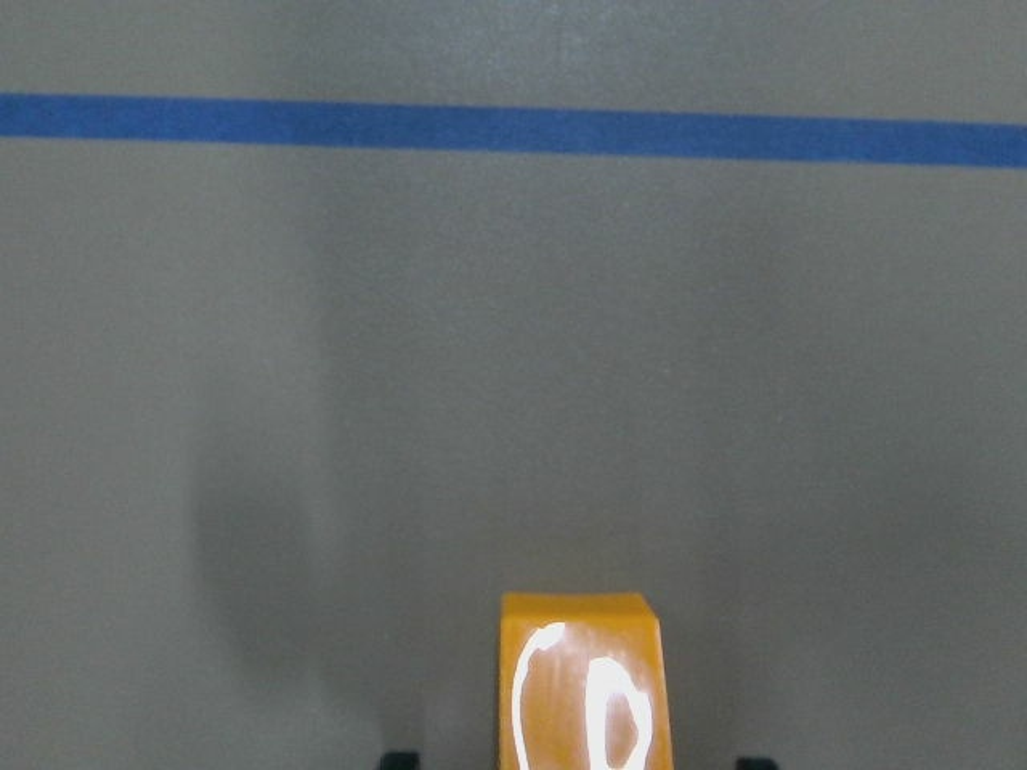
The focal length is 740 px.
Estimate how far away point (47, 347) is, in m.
0.164
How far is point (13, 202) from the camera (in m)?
0.165
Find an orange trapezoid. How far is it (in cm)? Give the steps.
Position in the image: (581, 680)
Edges: (498, 681), (665, 681)
Size in pixels = 665 - 498 = 167 px
Real size ≈ 3.1 cm
Distance from the camera = focal length × real size / size in pixels = 740 × 3.1 / 167 = 13.7 cm
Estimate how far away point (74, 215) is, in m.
0.165
